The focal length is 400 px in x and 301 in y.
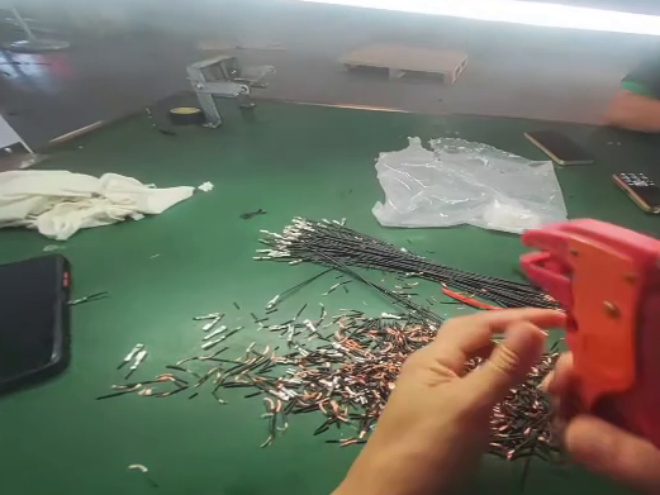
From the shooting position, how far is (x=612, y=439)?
0.122 metres

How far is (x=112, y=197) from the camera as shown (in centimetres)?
56.7

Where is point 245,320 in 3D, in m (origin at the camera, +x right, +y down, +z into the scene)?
(-0.066, 0.083, 0.410)

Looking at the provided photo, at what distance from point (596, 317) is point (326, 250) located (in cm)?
35.8

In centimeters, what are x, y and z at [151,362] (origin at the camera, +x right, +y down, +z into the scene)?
(-12.5, 11.5, 39.2)

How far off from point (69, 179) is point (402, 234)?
371 millimetres

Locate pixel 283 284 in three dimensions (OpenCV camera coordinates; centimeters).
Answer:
(-4.0, 4.6, 44.0)

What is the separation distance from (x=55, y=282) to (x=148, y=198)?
17.3 cm

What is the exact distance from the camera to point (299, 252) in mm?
472

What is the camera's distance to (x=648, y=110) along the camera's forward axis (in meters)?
0.605

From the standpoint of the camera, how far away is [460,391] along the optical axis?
16.6 centimetres

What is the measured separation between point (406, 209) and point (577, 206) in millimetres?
245

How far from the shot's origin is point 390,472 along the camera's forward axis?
0.157 meters

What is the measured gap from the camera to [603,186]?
0.525 meters

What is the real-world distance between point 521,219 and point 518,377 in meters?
0.334

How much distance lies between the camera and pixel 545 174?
54.4 cm

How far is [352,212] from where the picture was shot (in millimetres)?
535
